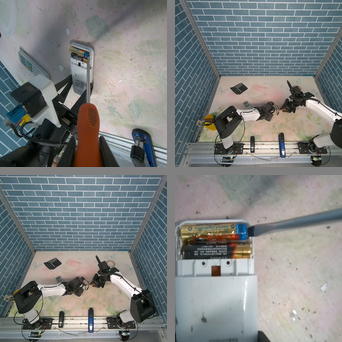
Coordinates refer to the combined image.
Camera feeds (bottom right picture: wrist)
I'm checking: the white remote control located at <215, 305> further than 10 cm from the camera?
1: No
2: Yes
1
In this picture, how far from the camera is the point at <316, 211>?
1: 12.7 cm
2: 25.5 cm
1
Is the point at <280, 179> in front of the point at <234, 309>, as seen from the camera?
1: No
2: Yes
1
